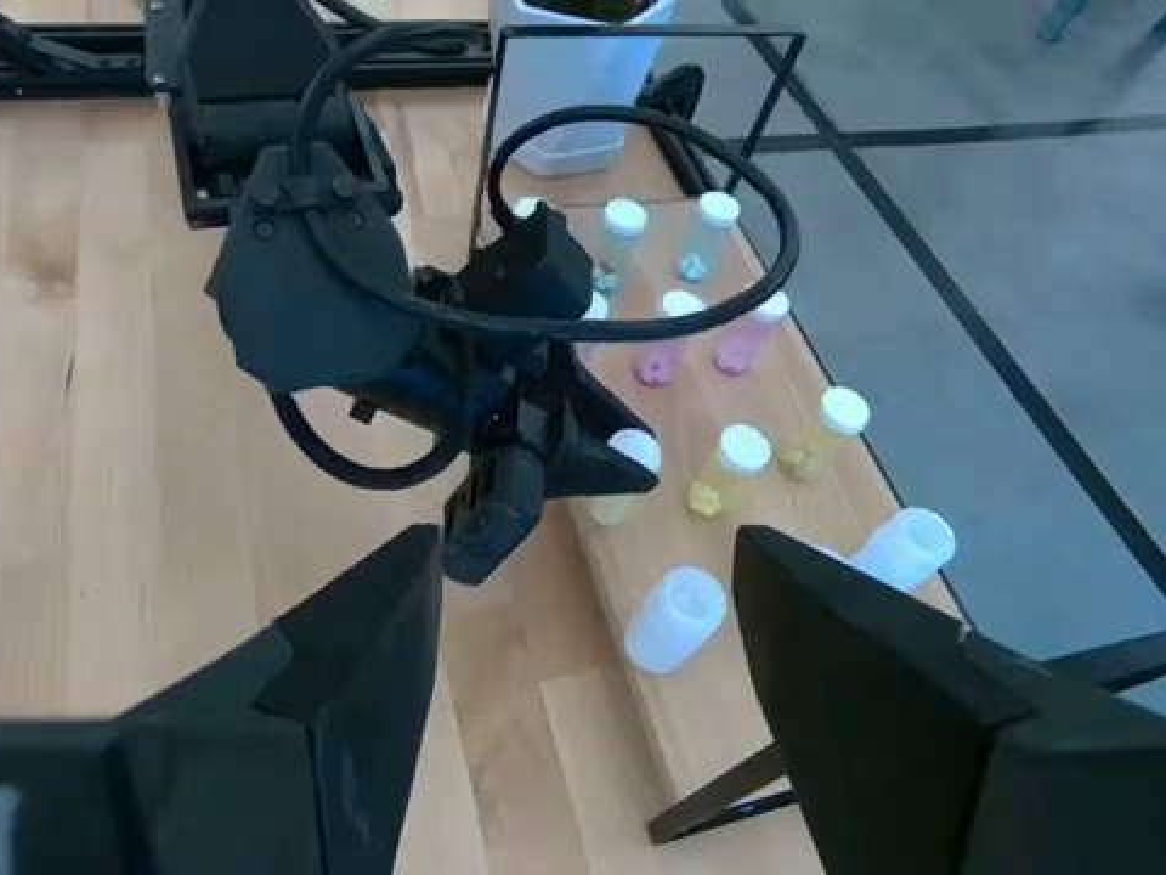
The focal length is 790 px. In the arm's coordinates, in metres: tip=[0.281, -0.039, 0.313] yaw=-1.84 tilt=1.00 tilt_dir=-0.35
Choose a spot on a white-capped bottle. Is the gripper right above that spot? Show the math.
White-capped bottle: at (715, 219)
Going straight down, the gripper lands at: (441, 872)
Offset right in the image ≈ 0.151 m
Offset up in the image ≈ 0.360 m
Image right, in the arm's axes = (cos(yaw), sin(yaw)) = (cos(-1.84), sin(-1.84)) = (-0.266, -0.964)
Image up, in the arm's axes = (-sin(yaw), cos(yaw)) = (0.964, -0.266)
Move = offset right × image right + offset up × image up = 0.151 × (-0.266, -0.964) + 0.360 × (0.964, -0.266) = (0.307, -0.241) m
New position = tip + move = (0.281, -0.039) + (0.307, -0.241) = (0.588, -0.280) m
Length of the move = √(0.307² + (-0.241)²) = 0.390 m
Lined up (within 0.02 m)? 0.390 ≥ 0.02, so no
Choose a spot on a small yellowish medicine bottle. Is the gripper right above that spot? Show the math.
Small yellowish medicine bottle: at (844, 409)
Going straight down, the gripper lands at: (441, 872)
Offset right in the image ≈ 0.201 m
Offset up in the image ≈ 0.212 m
Image right, in the arm's axes = (cos(yaw), sin(yaw)) = (cos(-1.84), sin(-1.84)) = (-0.266, -0.964)
Image up, in the arm's axes = (-sin(yaw), cos(yaw)) = (0.964, -0.266)
Move = offset right × image right + offset up × image up = 0.201 × (-0.266, -0.964) + 0.212 × (0.964, -0.266) = (0.151, -0.250) m
New position = tip + move = (0.281, -0.039) + (0.151, -0.250) = (0.432, -0.289) m
Length of the move = √(0.151² + (-0.250)²) = 0.292 m
Lined up (within 0.02 m)? 0.292 ≥ 0.02, so no
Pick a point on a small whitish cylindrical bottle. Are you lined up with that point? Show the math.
Small whitish cylindrical bottle: at (742, 453)
Going straight down, the gripper lands at: (441, 872)
Offset right in the image ≈ 0.136 m
Offset up in the image ≈ 0.177 m
Image right, in the arm's axes = (cos(yaw), sin(yaw)) = (cos(-1.84), sin(-1.84)) = (-0.266, -0.964)
Image up, in the arm's axes = (-sin(yaw), cos(yaw)) = (0.964, -0.266)
Move = offset right × image right + offset up × image up = 0.136 × (-0.266, -0.964) + 0.177 × (0.964, -0.266) = (0.134, -0.178) m
New position = tip + move = (0.281, -0.039) + (0.134, -0.178) = (0.415, -0.217) m
Length of the move = √(0.134² + (-0.178)²) = 0.223 m
Lined up (within 0.02 m)? 0.223 ≥ 0.02, so no
